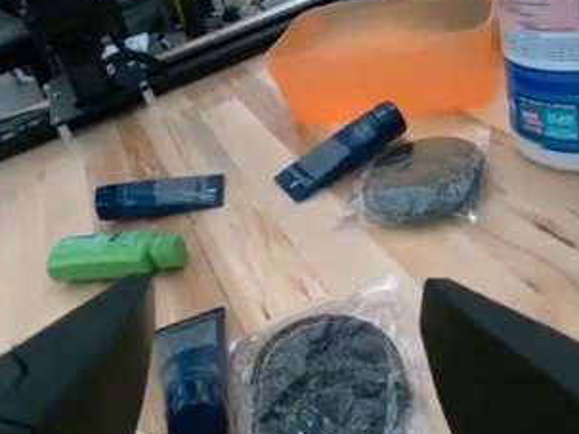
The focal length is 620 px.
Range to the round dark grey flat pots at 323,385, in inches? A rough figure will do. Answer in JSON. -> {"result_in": 12}
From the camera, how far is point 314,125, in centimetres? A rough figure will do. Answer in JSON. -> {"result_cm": 56}
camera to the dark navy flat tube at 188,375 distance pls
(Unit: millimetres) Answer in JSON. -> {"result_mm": 302}
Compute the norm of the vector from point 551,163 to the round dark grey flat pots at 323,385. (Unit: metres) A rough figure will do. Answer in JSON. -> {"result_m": 0.21}
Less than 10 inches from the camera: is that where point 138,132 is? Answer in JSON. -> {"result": false}
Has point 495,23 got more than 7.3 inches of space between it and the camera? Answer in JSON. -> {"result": true}
